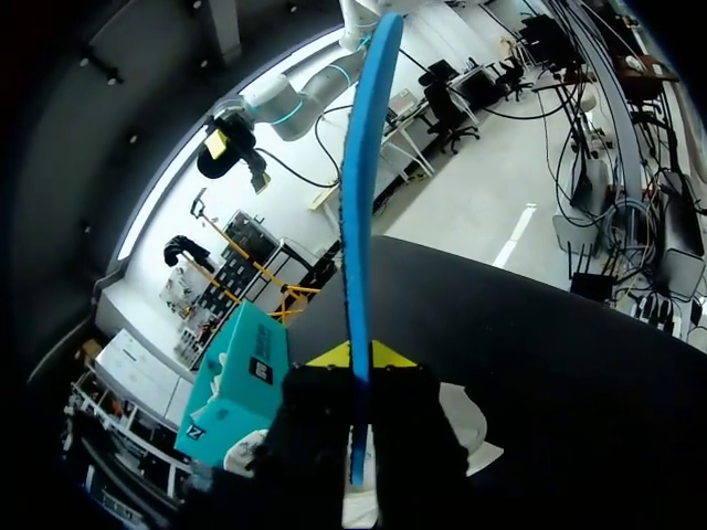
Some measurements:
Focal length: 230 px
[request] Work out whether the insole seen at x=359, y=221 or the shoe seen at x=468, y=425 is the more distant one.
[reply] The shoe
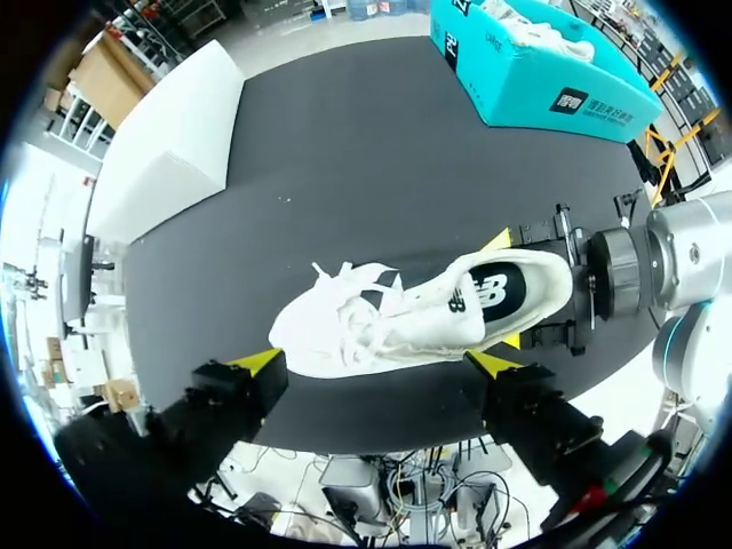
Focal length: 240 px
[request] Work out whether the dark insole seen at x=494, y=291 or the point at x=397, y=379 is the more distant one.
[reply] The point at x=397, y=379
